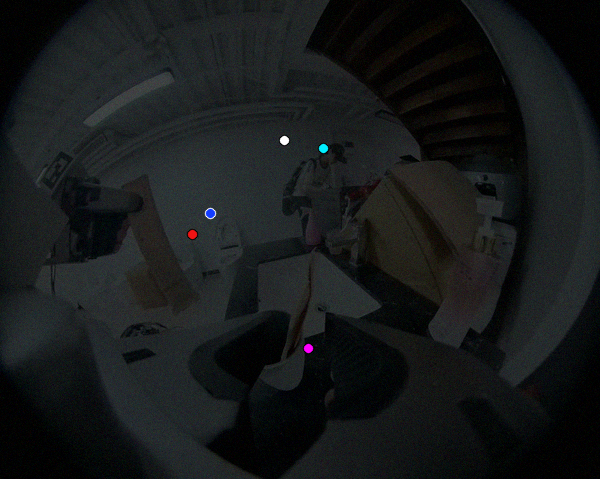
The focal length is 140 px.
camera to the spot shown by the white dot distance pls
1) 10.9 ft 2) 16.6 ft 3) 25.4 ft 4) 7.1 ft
4
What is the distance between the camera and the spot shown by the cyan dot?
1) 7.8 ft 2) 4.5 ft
1
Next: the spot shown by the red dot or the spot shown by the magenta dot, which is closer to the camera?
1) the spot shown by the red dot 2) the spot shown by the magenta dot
2
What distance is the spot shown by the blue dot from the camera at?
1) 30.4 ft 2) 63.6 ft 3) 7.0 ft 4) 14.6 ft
3
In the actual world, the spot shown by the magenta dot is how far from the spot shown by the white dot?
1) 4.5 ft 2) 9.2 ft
2
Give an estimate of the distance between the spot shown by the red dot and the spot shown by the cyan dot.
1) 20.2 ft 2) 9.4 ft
2
